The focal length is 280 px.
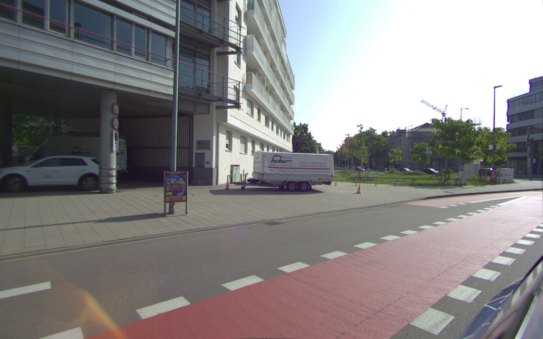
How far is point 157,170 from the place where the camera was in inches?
723

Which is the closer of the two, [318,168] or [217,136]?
[318,168]

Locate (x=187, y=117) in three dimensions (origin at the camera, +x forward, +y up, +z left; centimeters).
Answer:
(1792, 299, 513)

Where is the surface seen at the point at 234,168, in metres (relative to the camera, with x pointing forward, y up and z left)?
(20.59, -0.19, 2.44)

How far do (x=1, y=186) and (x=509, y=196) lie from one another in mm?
24809

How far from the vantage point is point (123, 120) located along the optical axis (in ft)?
63.3

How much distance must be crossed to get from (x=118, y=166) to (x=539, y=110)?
91.6m

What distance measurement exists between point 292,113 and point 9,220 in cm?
4547

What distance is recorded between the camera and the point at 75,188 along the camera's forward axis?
13463 mm

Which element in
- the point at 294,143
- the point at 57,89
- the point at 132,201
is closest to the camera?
the point at 132,201

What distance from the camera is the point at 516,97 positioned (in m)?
75.3

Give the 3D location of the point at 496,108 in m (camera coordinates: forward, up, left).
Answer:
(25.47, 5.08, -20.73)

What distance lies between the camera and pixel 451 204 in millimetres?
12118

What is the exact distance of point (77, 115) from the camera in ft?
62.7

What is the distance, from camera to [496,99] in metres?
25.5

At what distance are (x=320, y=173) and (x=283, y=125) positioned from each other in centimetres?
2630

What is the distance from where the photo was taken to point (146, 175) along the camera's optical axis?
61.4 ft

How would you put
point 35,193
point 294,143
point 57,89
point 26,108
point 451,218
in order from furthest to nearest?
point 294,143 → point 26,108 → point 57,89 → point 35,193 → point 451,218

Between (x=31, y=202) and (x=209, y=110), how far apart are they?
33.9 ft

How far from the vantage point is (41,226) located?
6.41m

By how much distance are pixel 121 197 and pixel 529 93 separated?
95439 mm

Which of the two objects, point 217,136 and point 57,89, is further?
point 217,136
